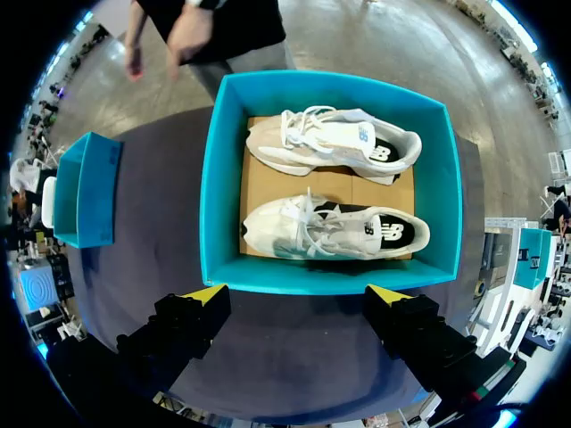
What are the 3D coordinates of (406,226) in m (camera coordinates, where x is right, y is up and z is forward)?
(0.193, -0.014, 0.295)

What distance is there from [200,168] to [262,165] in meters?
0.138

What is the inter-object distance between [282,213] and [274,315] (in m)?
0.222

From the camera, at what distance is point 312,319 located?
13.66 inches

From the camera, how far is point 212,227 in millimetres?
225

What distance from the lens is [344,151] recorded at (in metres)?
0.233

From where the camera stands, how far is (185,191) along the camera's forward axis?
0.344 m

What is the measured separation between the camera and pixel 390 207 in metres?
0.343

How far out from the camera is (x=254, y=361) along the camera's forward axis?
0.346 metres

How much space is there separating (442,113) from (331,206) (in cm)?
26.7

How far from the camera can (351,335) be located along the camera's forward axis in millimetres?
348

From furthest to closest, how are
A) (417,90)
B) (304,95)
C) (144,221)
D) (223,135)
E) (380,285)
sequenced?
(417,90)
(144,221)
(304,95)
(223,135)
(380,285)

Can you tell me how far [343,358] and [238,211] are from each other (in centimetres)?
40.7

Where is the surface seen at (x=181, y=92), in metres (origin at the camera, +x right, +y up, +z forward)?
(-0.927, 1.012, 1.027)

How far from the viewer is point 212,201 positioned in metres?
0.224

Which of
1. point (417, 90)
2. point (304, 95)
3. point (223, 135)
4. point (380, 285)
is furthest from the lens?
point (417, 90)

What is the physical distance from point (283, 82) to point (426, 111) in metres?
0.253

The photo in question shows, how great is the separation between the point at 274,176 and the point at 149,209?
31.3 centimetres

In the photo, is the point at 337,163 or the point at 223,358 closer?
the point at 337,163

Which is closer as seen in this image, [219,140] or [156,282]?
[219,140]

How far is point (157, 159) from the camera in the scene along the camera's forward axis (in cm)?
34.3

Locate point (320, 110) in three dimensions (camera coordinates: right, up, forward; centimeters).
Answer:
(3.6, 16.9, 25.5)

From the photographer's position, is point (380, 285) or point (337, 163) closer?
point (380, 285)
